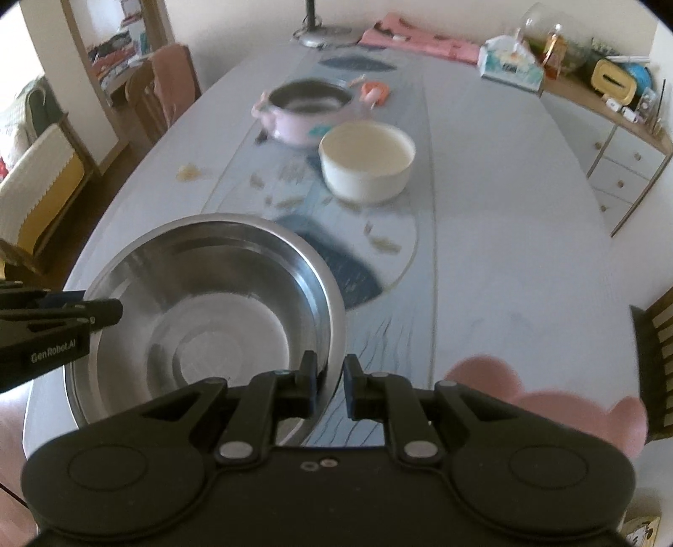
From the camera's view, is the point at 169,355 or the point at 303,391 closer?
the point at 303,391

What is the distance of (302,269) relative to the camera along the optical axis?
0.176m

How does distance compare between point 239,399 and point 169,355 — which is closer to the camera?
point 239,399

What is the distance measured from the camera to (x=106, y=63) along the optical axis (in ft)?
6.697

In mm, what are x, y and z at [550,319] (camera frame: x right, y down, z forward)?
(243, 37, 283)

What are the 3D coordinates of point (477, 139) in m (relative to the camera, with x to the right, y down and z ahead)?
(0.243, -0.243, 0.438)

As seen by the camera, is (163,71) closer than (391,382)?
No

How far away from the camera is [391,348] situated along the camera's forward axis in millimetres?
280

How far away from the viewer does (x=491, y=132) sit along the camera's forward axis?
45.1cm

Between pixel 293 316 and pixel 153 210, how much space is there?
1.074ft

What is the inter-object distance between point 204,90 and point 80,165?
3.266 ft

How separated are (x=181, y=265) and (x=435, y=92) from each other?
59.4 centimetres

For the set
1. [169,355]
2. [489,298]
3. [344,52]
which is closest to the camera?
[169,355]

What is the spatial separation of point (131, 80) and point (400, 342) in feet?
3.434

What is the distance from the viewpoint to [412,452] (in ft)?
0.179

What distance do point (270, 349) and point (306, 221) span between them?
0.676ft

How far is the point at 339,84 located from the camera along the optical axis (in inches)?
15.85

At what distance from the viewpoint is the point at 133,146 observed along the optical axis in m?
1.775

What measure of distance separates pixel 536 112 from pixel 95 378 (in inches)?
32.74

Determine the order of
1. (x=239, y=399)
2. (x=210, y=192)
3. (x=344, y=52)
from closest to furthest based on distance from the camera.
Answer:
(x=239, y=399) < (x=210, y=192) < (x=344, y=52)

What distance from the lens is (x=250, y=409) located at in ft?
0.239

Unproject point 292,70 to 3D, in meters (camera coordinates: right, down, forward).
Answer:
(-0.086, -0.495, 0.592)

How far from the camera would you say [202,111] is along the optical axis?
518 millimetres
